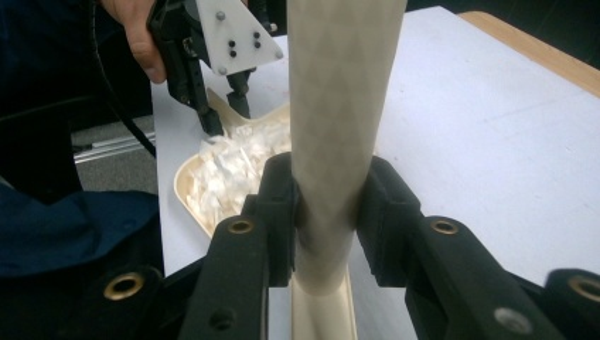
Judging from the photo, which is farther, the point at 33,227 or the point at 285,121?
the point at 285,121

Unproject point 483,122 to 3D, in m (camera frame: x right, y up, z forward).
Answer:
(0.200, 0.051, 0.333)

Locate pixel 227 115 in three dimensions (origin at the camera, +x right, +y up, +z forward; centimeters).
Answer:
(-7.4, 5.5, 31.4)

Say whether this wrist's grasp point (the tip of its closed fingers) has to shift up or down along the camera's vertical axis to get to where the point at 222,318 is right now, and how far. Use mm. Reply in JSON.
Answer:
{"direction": "down", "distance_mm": 18}

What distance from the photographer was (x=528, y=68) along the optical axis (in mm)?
402

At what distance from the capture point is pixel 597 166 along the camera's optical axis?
289mm

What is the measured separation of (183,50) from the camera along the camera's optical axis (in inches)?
9.36

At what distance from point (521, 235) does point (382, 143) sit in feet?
0.459

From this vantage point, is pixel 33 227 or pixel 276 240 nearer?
pixel 276 240

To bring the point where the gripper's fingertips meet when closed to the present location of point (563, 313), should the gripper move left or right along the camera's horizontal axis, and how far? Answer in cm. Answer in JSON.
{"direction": "right", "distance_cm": 3.9}

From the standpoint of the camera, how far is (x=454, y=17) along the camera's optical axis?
0.507m

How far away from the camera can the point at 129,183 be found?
3.767 ft

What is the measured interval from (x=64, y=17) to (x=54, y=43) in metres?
0.029

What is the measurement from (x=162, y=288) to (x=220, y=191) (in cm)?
20.3

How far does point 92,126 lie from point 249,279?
162.6 centimetres

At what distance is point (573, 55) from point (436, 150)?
1473 millimetres

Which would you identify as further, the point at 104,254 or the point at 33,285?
the point at 104,254

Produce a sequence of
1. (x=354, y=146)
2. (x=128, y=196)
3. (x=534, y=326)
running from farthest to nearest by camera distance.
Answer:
(x=128, y=196) > (x=354, y=146) > (x=534, y=326)

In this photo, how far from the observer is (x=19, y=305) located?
0.639 ft

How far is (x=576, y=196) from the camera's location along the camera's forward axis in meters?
0.267

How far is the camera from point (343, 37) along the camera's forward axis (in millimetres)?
60

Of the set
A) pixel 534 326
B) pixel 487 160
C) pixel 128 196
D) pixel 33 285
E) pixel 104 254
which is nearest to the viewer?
pixel 534 326

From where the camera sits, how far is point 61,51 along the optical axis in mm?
290

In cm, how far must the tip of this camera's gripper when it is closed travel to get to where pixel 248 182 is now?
16.2

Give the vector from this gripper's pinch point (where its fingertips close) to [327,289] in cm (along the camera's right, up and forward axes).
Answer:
(0.3, -4.4, 1.8)

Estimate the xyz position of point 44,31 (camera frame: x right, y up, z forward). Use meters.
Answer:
(-0.226, 0.122, 0.271)

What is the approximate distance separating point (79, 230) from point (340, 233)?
253 mm
